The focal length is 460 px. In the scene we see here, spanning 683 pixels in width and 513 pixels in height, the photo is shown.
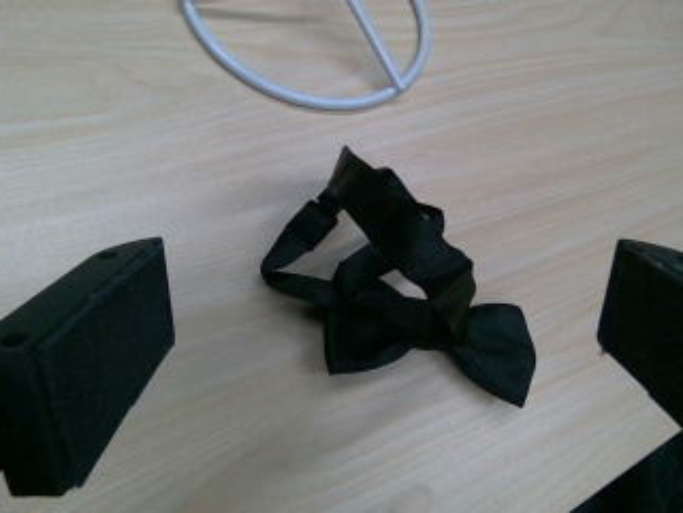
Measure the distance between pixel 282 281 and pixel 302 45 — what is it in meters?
0.130

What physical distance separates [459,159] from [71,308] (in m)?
0.215

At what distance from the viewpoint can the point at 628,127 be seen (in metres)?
0.298

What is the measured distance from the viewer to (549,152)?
0.882ft

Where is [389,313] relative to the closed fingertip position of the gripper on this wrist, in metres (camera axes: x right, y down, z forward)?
(0.005, 0.016, 0.069)

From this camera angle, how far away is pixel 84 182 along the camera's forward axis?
0.605ft

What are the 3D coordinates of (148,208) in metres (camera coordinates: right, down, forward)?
(-0.078, -0.019, 0.189)

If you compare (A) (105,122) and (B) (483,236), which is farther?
(B) (483,236)

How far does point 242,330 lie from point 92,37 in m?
0.147

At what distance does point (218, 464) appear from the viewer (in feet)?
0.542

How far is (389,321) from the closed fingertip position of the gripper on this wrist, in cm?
7.3

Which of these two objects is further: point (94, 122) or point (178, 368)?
point (94, 122)

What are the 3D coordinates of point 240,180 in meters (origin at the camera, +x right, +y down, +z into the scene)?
(-0.044, -0.033, 0.205)

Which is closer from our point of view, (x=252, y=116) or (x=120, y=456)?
(x=120, y=456)

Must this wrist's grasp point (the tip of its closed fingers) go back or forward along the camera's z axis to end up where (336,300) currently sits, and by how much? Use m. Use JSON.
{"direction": "forward", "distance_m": 0.073}

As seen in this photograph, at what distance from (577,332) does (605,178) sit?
10.4cm

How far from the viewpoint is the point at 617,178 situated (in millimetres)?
279

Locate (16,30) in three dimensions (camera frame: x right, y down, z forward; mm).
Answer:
(-137, -95, 197)

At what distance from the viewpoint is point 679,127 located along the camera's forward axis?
0.315 meters

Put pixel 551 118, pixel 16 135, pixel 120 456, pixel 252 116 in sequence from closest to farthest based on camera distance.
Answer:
pixel 120 456
pixel 16 135
pixel 252 116
pixel 551 118

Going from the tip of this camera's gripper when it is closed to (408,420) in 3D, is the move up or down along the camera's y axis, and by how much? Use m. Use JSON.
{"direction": "down", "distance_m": 0.062}

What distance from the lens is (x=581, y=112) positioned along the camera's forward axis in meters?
0.289

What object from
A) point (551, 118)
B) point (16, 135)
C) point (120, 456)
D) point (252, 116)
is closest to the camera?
point (120, 456)

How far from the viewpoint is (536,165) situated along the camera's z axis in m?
0.263

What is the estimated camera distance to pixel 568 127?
28.1 centimetres

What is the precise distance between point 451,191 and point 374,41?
0.285ft

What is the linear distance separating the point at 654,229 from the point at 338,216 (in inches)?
7.92
